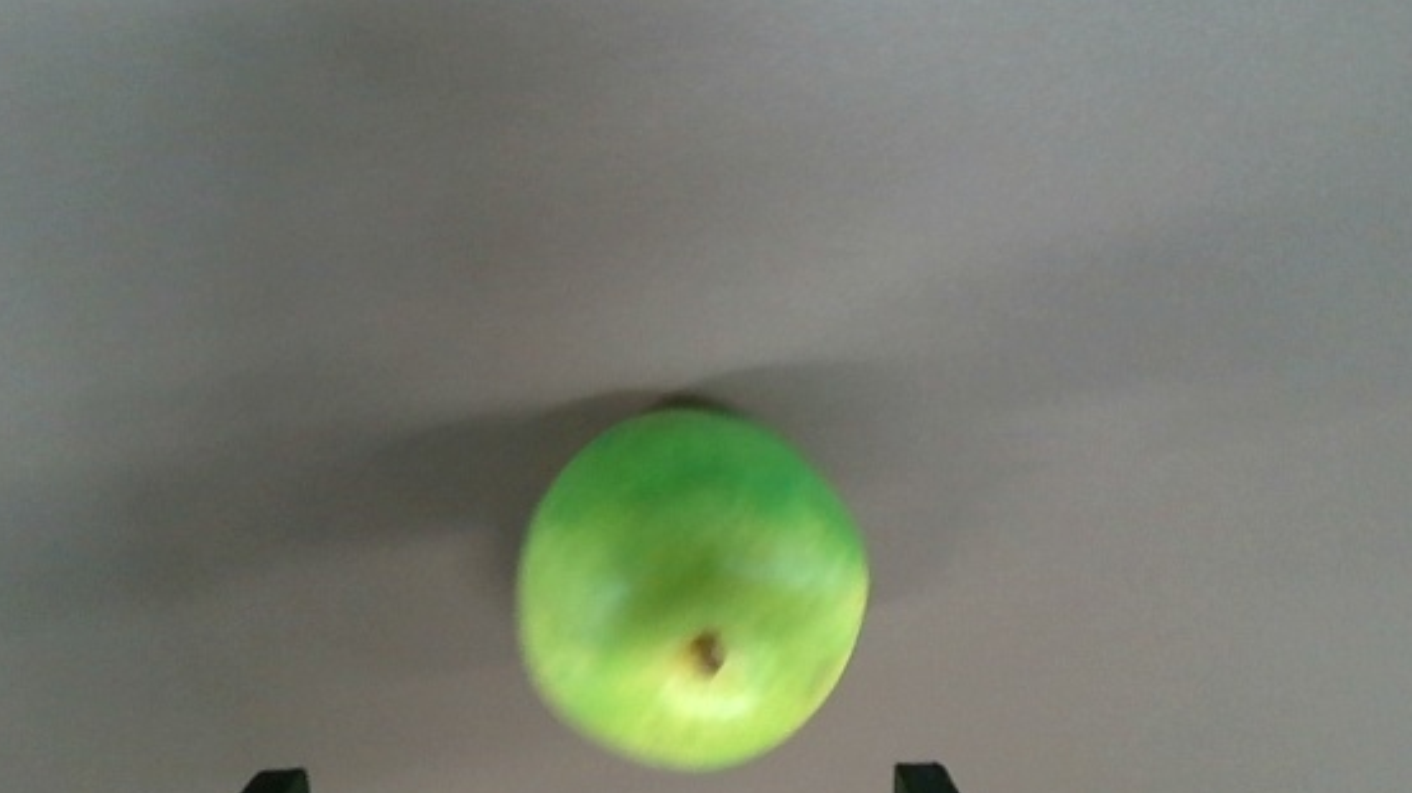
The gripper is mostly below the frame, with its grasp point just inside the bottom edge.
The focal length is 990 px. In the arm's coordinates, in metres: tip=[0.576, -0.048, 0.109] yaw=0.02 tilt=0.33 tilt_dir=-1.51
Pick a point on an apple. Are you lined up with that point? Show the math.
Apple: at (697, 585)
Where the gripper would land: (611, 601)
Gap right in the image ≈ 0.018 m
Gap up in the image ≈ 0.003 m
Image right, in the arm's axes = (cos(yaw), sin(yaw)) = (cos(0.02), sin(0.02)) = (1.000, 0.020)
Image up, in the arm's axes = (-sin(yaw), cos(yaw)) = (-0.020, 1.000)
Move = gap right · image right + gap up · image up = 0.018 · (1.000, 0.020) + 0.003 · (-0.020, 1.000) = (0.018, 0.003) m
Goal = tip + move = (0.576, -0.048) + (0.018, 0.003) = (0.594, -0.045) m
Length of the move = √(0.018² + 0.003²) = 0.018 m
Lined up (within 0.02 m)? 0.018 < 0.02, so yes
